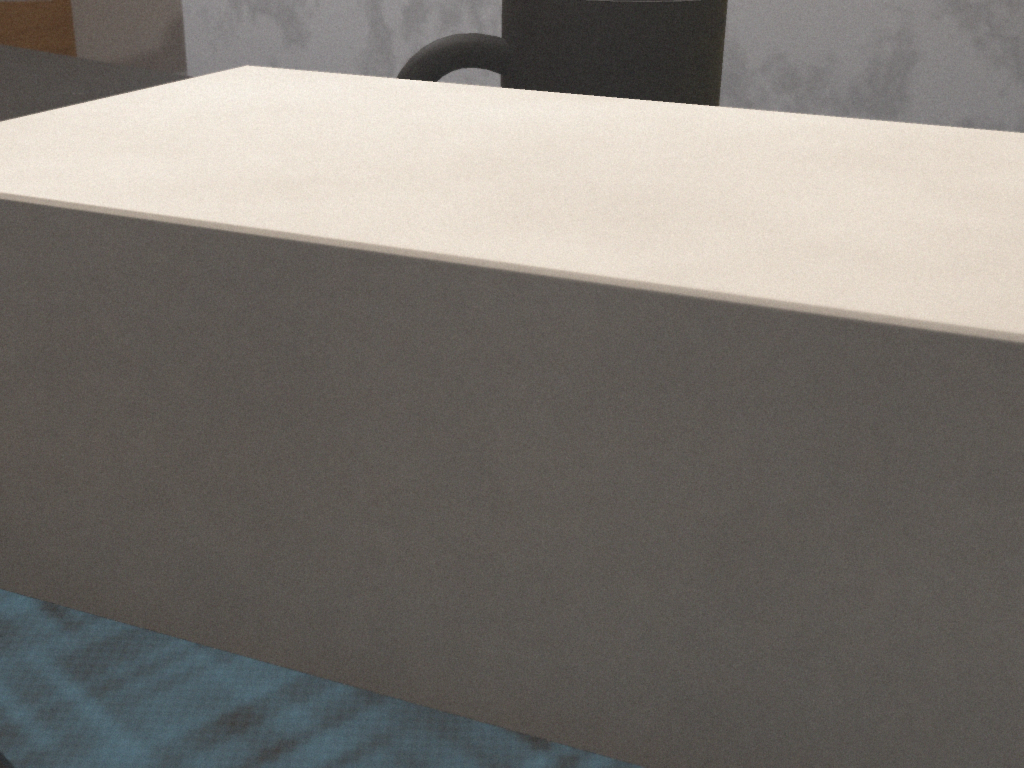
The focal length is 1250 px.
Prompt: Is the distance from the camera to point 112,182 smaller than the distance from the camera to point 789,691?
Response: no

Prompt: Depth of point 1010,404 from the viewer?
Response: 151 mm from the camera.

Prompt: How far is point 1018,191 from where the picture was taken?
Response: Somewhere near 217 mm.

Prompt: Any idea how far point 152,330 is from point 1010,404?
Response: It comes to 127 mm.

Prompt: Ranking point 152,330 and point 745,151 by distance from the camera, which comes out farther?
Response: Point 745,151, I'd say.

